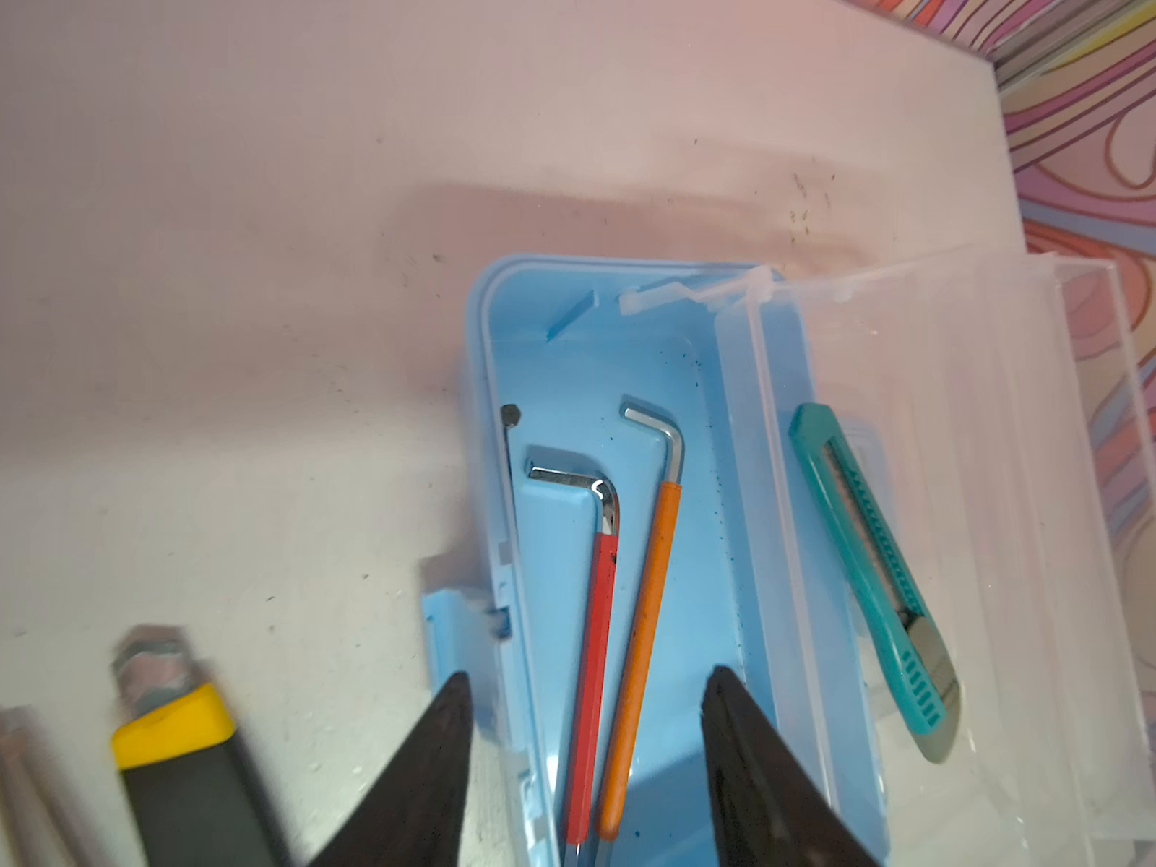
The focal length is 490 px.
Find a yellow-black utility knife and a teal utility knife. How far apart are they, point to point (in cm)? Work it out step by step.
Yellow-black utility knife: at (180, 750), depth ≈ 16.2 cm
Teal utility knife: at (870, 571), depth ≈ 20.5 cm
Offset across the image ≈ 26.0 cm
Depth offset = 20.5 - 16.2 = 4.3 cm
Distance = √(offset across the image² + depth offset²) = √(26.0² + 4.3²) = 26.4 cm
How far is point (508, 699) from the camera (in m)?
0.15
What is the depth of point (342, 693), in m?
0.19
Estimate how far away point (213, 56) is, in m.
0.20
